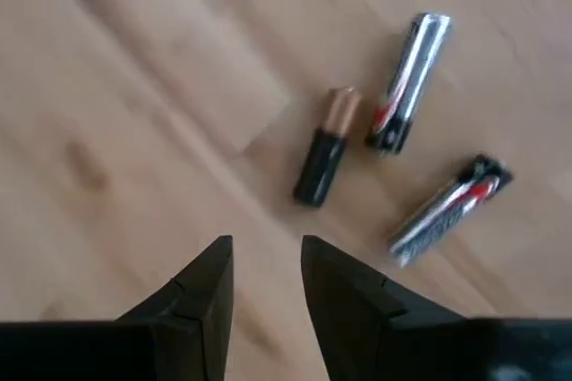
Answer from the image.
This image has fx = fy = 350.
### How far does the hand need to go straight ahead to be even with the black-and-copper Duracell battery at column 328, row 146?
39 mm in the pointing direction.

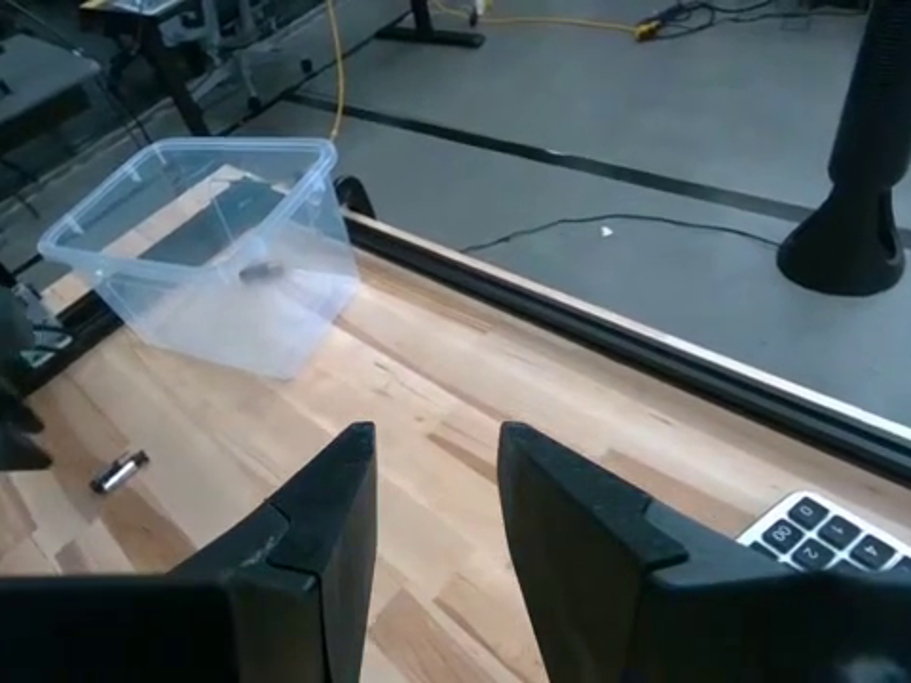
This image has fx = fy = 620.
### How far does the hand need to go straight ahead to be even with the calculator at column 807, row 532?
194 mm in the pointing direction.

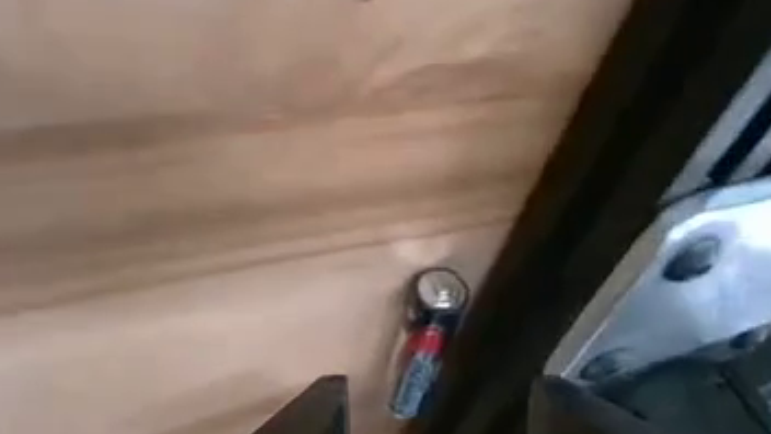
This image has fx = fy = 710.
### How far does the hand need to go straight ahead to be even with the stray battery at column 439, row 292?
25 mm in the pointing direction.

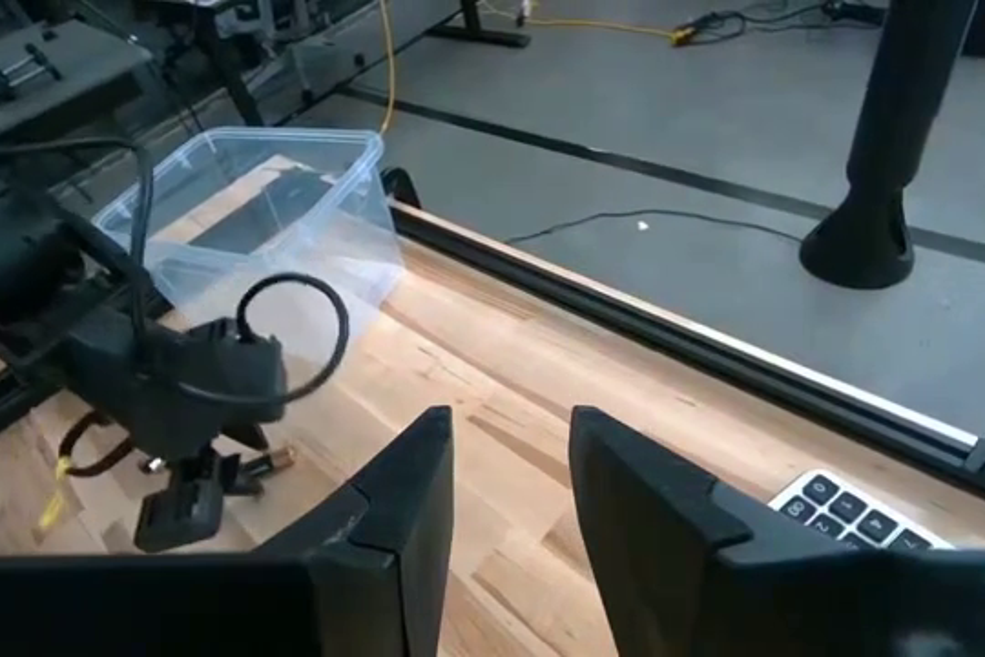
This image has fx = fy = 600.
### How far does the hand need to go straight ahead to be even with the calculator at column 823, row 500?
205 mm in the pointing direction.

